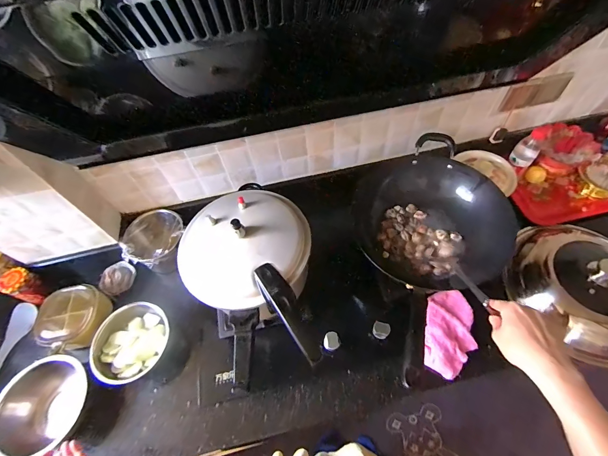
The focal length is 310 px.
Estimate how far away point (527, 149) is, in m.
0.881
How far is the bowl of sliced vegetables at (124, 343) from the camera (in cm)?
74.1
